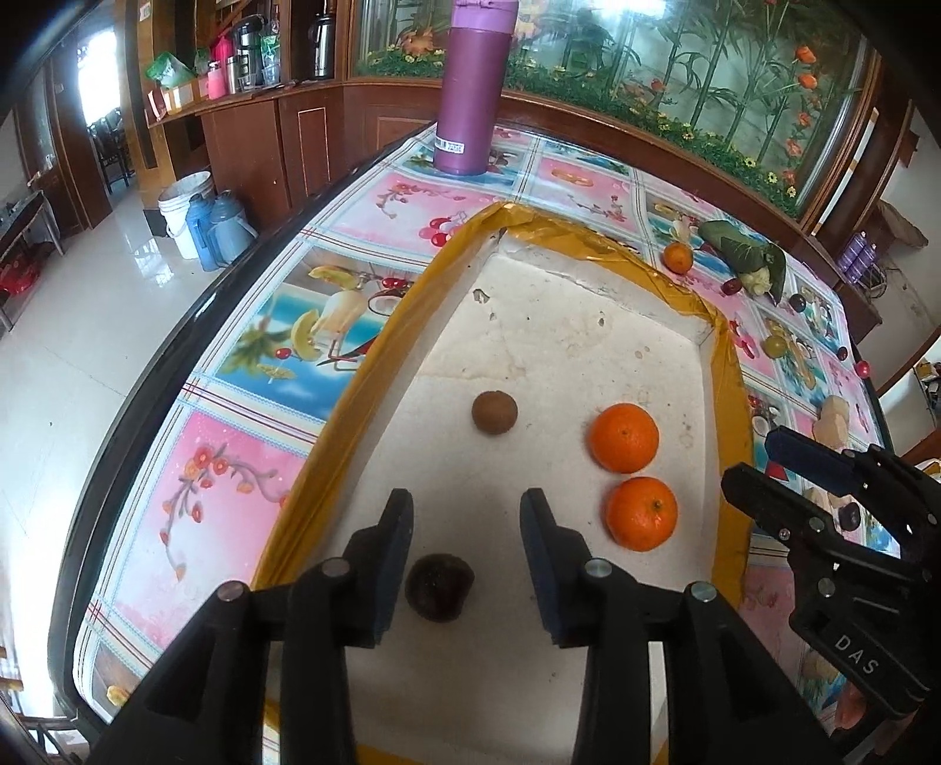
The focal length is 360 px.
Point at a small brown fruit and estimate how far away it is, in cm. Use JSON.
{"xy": [494, 413], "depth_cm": 16.7}
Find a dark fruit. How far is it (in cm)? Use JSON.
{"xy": [437, 589], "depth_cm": 12.0}
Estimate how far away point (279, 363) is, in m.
0.184
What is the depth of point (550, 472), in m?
0.172
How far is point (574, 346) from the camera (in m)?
0.215
